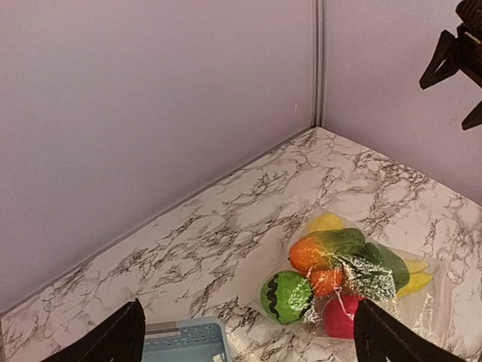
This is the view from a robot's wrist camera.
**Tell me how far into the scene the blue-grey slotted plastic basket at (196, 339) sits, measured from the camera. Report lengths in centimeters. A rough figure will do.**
approximately 33 cm

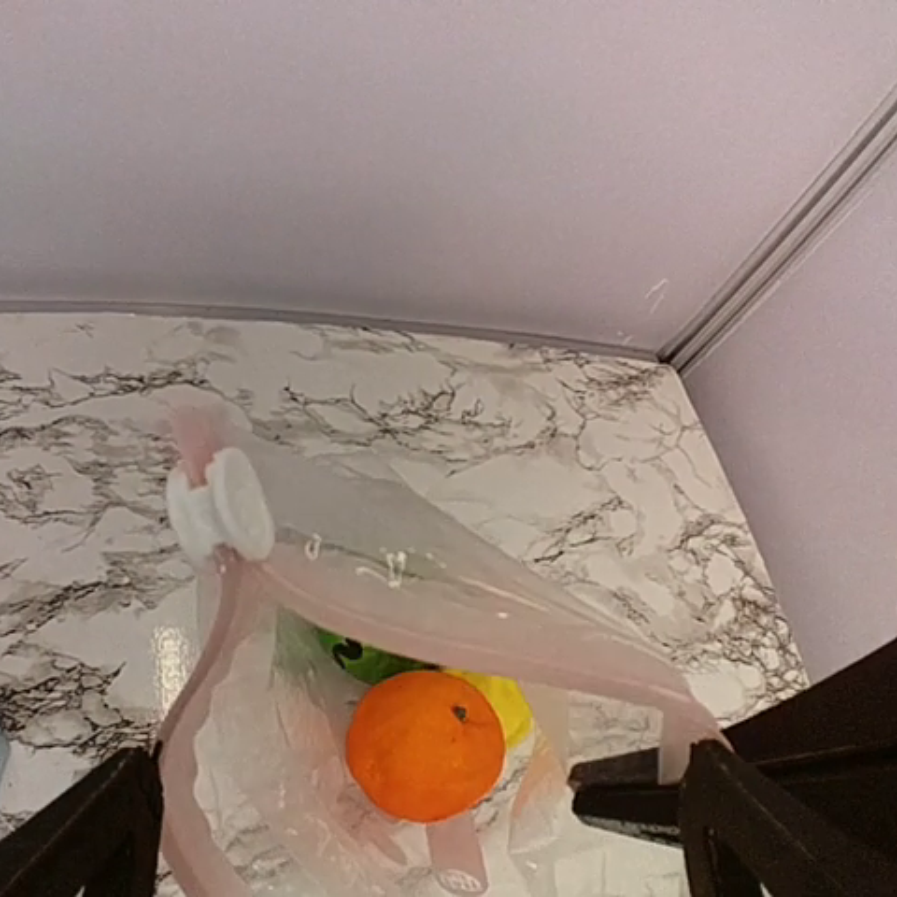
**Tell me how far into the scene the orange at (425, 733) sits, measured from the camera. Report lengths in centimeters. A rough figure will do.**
approximately 27 cm

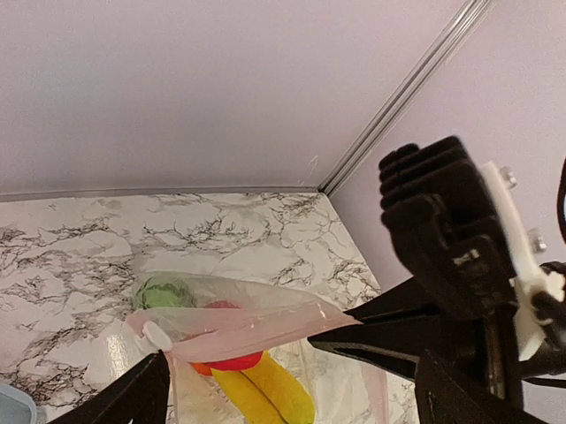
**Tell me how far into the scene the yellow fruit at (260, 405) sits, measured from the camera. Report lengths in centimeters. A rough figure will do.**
approximately 24 cm

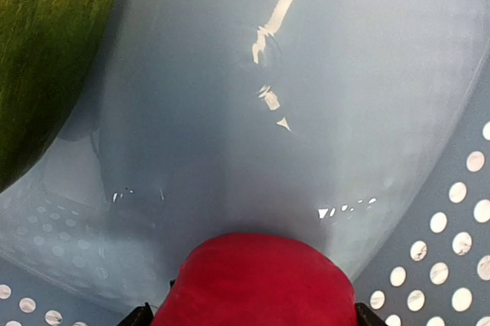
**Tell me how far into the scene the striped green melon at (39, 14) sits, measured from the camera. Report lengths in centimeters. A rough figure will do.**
approximately 4 cm

